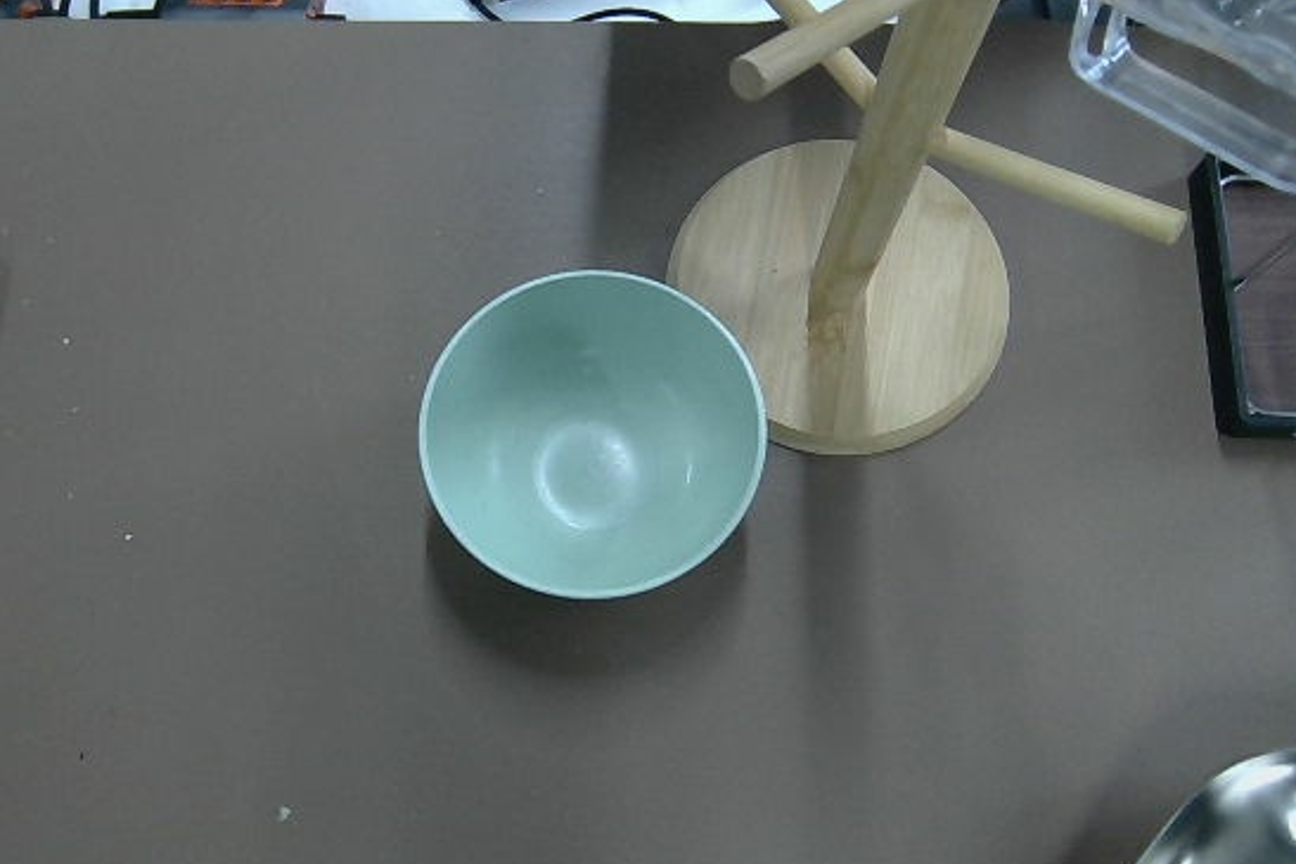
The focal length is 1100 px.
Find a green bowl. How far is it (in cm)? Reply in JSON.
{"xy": [593, 410], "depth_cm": 47.3}
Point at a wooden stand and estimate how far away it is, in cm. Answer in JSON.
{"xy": [849, 268], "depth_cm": 44.2}
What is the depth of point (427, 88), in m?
0.541
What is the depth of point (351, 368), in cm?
49.8
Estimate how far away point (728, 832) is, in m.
0.430
